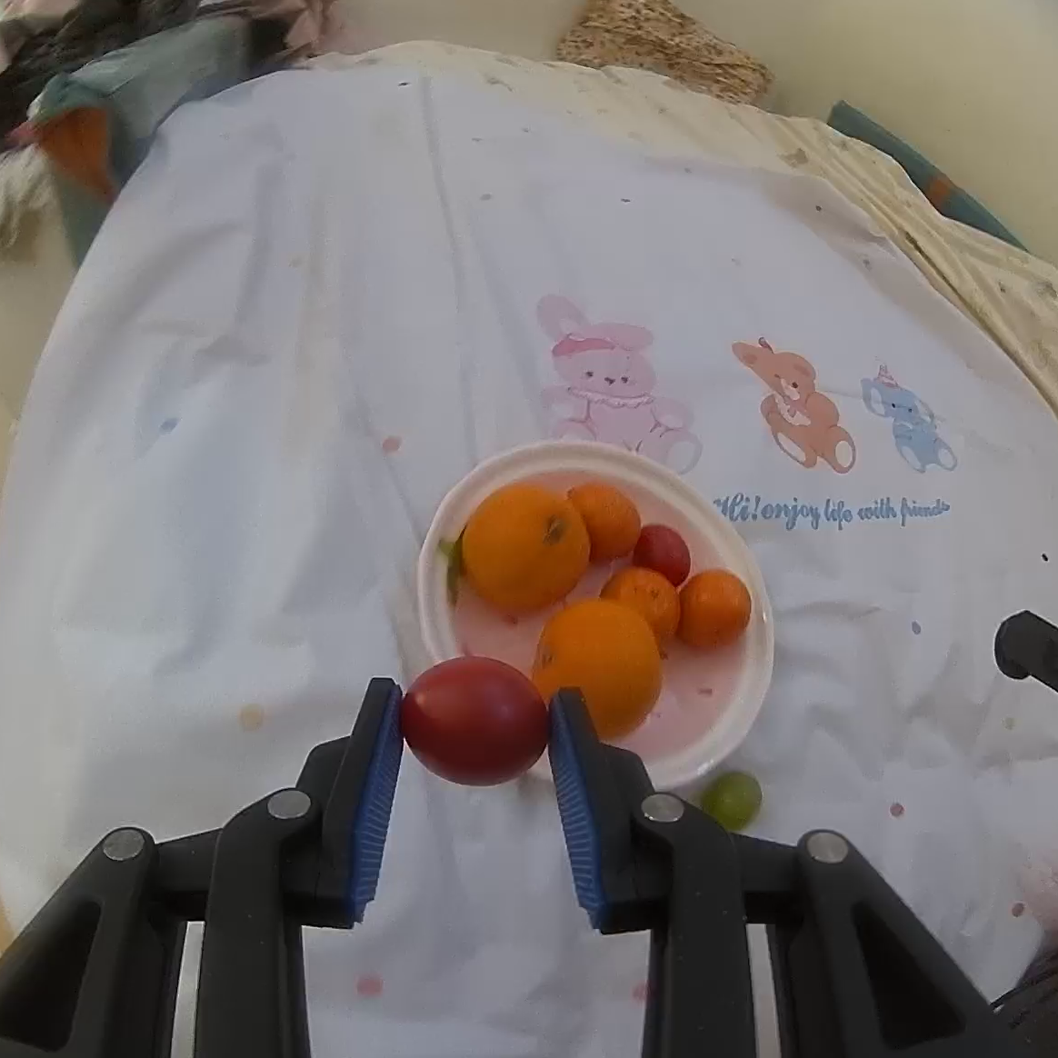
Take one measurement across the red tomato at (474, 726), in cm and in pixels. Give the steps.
Actual size ≈ 2.8 cm
Edge pixels: (474, 656), (474, 784)
Size in the image = 784 - 656 = 128 px
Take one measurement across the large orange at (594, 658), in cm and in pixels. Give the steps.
Actual size ≈ 5.9 cm
Edge pixels: (545, 624), (656, 700)
Size in the image = √((656 - 545)² + (700 - 624)²) = 135 px
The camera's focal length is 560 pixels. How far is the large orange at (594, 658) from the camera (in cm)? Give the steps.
Distance = focal length × actual size / size in the image = 560 × 5.9 / 135 = 24.5 cm
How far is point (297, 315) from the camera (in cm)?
34.1
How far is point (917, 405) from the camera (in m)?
0.434
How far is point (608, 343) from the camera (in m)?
0.395
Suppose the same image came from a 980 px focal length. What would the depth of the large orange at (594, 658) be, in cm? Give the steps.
Distance = focal length × actual size / size in the image = 980 × 5.9 / 135 = 42.8 cm
